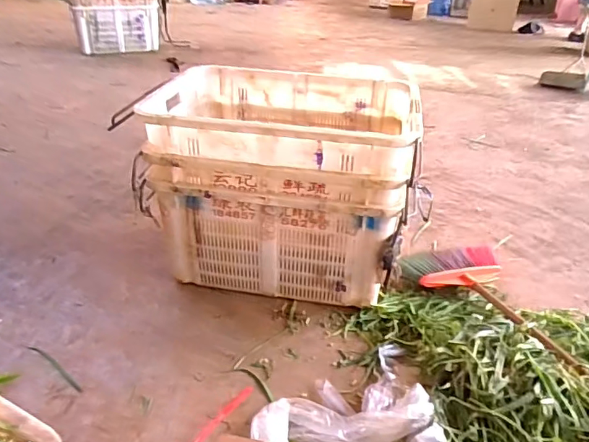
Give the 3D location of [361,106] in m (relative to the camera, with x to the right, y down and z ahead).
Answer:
(0.198, -0.337, 1.433)

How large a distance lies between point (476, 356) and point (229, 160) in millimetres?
712

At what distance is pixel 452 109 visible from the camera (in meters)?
2.690

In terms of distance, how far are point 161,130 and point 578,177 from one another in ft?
5.743

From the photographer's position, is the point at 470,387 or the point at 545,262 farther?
the point at 545,262

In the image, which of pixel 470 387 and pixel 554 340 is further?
pixel 554 340

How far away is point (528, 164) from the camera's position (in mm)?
2150

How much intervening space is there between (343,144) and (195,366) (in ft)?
2.064

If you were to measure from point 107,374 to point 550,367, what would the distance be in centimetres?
98.5

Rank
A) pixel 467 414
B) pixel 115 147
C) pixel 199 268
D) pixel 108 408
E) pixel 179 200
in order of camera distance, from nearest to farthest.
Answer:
pixel 467 414 → pixel 108 408 → pixel 179 200 → pixel 199 268 → pixel 115 147

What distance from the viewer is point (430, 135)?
2.440 metres

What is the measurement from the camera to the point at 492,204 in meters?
1.851

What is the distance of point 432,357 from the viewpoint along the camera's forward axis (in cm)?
109.3

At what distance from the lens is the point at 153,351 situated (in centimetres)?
119.2

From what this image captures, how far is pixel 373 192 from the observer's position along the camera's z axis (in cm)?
110.3

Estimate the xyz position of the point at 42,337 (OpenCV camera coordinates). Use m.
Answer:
(-0.626, 0.289, 1.207)

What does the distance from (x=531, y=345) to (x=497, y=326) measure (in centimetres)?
8.6

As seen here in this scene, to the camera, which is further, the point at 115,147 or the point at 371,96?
the point at 115,147

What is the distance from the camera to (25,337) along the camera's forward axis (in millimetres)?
1203

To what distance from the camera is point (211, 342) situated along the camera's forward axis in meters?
1.221

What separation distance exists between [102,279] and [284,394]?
66.9cm

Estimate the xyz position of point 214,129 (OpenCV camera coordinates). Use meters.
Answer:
(-0.175, -0.201, 1.058)

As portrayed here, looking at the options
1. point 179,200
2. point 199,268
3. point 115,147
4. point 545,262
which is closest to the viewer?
point 179,200
